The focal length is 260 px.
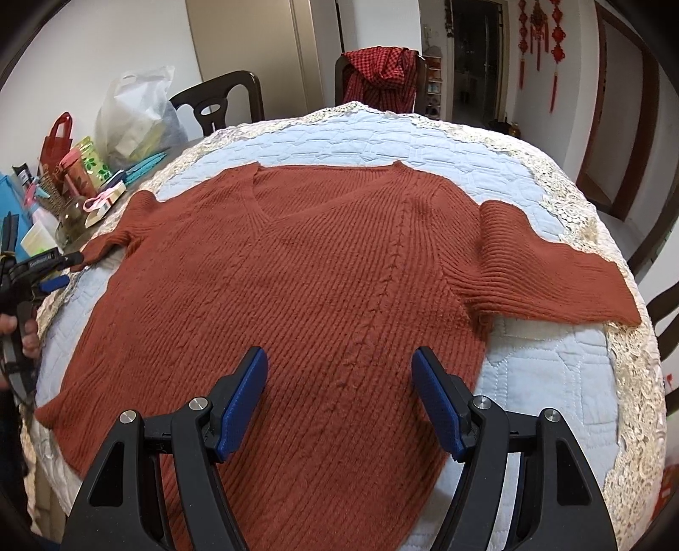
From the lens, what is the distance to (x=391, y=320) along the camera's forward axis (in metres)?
0.14

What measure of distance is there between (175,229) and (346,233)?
0.608 ft

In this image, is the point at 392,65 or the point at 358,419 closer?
the point at 358,419

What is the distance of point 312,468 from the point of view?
98 millimetres

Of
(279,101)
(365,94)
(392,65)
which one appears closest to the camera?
(392,65)

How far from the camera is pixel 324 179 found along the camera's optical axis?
0.27 metres

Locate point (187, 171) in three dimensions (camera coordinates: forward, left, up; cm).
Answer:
(38.1, 26.9, 20.5)

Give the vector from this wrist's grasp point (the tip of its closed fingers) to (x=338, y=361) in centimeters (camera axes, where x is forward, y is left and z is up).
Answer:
(0.2, 0.0, -0.3)

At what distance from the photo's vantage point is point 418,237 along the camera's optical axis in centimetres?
18.8

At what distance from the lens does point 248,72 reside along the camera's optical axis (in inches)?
23.23

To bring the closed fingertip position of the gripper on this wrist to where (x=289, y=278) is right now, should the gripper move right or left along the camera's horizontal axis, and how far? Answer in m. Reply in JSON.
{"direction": "left", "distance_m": 0.034}

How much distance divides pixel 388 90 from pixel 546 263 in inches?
36.78

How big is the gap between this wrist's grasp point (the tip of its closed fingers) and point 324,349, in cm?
1.1

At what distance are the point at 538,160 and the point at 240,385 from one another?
1.661 feet

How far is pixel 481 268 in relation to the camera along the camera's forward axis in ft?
0.49

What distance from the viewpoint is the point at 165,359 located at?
138 mm

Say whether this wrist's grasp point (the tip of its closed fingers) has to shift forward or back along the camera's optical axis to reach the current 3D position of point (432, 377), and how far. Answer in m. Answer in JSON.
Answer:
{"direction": "back", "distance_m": 0.039}

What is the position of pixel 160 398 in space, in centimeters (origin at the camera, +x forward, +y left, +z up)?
(12.1, 10.8, -6.9)

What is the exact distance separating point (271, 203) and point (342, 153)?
0.14 meters

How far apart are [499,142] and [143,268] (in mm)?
558

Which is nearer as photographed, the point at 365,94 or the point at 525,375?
the point at 525,375

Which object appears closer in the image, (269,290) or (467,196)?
(269,290)

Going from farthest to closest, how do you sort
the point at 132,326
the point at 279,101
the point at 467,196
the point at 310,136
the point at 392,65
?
the point at 279,101 > the point at 392,65 > the point at 310,136 > the point at 467,196 > the point at 132,326

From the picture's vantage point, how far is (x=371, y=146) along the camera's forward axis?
331 millimetres

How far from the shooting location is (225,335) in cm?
14.9

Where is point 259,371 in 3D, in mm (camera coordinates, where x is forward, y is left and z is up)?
(105, 33, -38)

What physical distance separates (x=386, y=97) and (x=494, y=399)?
101.8 centimetres
